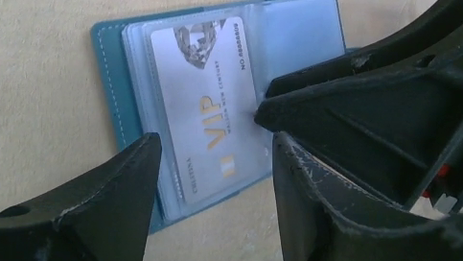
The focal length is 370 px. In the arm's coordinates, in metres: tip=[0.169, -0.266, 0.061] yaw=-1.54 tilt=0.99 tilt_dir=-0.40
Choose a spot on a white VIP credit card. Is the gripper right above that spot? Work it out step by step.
White VIP credit card: at (210, 96)
Where the gripper would land: (176, 131)
Error right in the picture ≈ 0.018 m
Error up in the picture ≈ 0.016 m
Picture right, in the arm's axes = (cos(yaw), sin(yaw)) = (cos(-1.54), sin(-1.54)) = (0.031, -1.000)
Picture up, in the arm's axes = (-sin(yaw), cos(yaw)) = (1.000, 0.031)
Move = error right * picture right + error up * picture up = 0.018 * (0.031, -1.000) + 0.016 * (1.000, 0.031) = (0.017, -0.018) m
Target = tip + move = (0.169, -0.266) + (0.017, -0.018) = (0.186, -0.284) m
Distance to move = sqrt(0.017^2 + (-0.018)^2) = 0.025 m
Lined up (within 0.02 m)? 0.025 >= 0.02, so no
